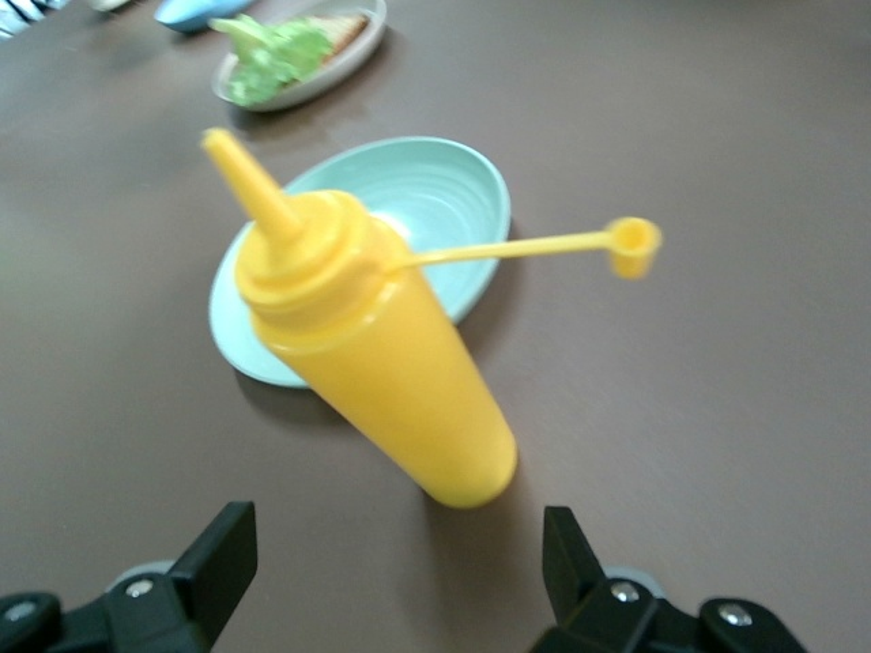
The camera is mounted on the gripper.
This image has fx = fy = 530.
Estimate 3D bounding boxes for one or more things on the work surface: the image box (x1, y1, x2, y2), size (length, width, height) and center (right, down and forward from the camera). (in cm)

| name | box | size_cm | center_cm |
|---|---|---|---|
| yellow squeeze bottle | [203, 129, 517, 507] | [3.8, 3.1, 17.3] | [-0.9, 2.1, 16.8] |

